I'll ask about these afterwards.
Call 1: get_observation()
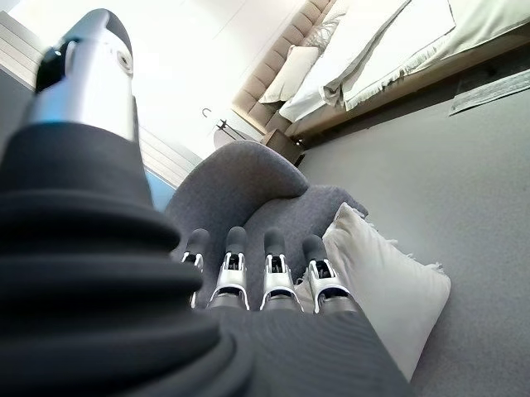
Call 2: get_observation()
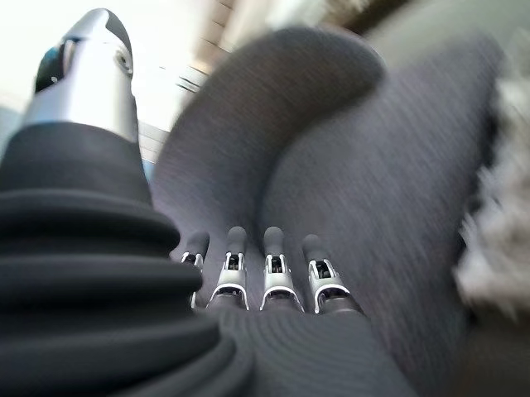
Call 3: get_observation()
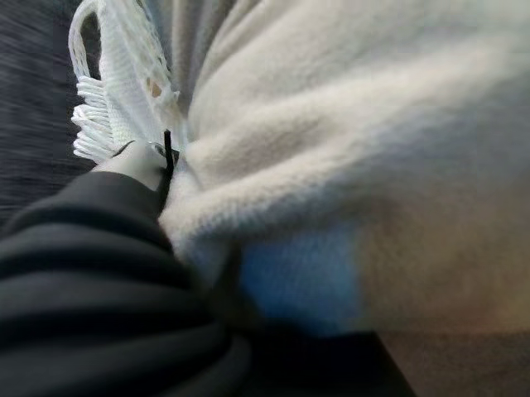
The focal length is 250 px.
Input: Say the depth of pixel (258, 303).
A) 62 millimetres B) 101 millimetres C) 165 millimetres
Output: A
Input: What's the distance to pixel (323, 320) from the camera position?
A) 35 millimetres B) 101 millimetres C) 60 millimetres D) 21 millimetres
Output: C
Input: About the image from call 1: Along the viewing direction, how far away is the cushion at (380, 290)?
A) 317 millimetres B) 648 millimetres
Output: B
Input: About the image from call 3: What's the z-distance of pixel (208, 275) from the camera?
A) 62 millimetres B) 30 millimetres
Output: A
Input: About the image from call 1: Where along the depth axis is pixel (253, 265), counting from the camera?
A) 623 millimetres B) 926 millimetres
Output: B
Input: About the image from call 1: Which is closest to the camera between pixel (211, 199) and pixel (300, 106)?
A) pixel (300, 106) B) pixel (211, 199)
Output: B
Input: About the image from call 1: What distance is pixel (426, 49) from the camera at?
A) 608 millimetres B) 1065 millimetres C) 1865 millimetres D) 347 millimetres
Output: B
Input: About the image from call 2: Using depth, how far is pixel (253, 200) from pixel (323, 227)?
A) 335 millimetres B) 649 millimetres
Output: A
